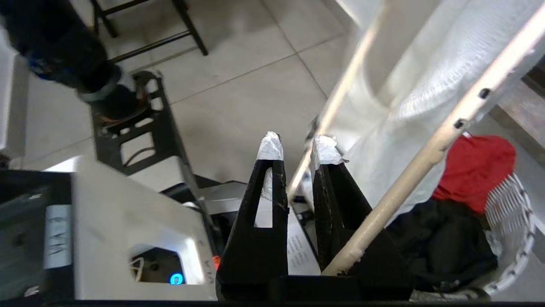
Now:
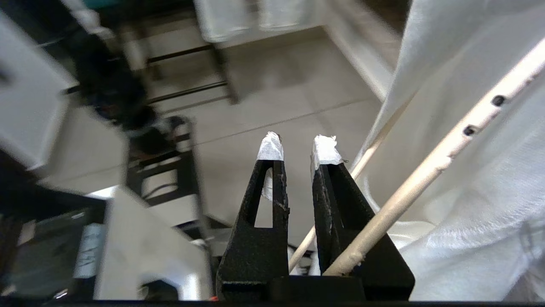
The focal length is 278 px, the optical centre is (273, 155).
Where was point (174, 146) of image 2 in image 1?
[148, 105]
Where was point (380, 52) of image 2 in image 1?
out of view
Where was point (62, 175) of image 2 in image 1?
[29, 155]
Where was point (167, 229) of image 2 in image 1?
[152, 196]
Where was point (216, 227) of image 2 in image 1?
[205, 186]
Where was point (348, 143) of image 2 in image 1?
[330, 83]
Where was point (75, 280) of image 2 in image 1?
[47, 272]
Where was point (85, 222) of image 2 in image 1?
[46, 203]
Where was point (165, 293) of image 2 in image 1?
[165, 260]
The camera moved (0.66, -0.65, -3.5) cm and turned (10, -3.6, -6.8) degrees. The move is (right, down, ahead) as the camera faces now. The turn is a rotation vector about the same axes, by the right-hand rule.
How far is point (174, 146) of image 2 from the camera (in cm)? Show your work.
Match in image 1: (148, 105)
Lens distortion: small
Corrected for the turn = (148, 105) rotated by (-10, 3.6, 6.8) degrees = (174, 142)
Shift in y = 142 - 146 = -4 px, too small to triangulate
Estimated depth ≈ 58.2 cm
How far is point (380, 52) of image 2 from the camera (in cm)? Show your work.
Match in image 1: out of view, so can't triangulate
Estimated depth ≈ 105.4 cm
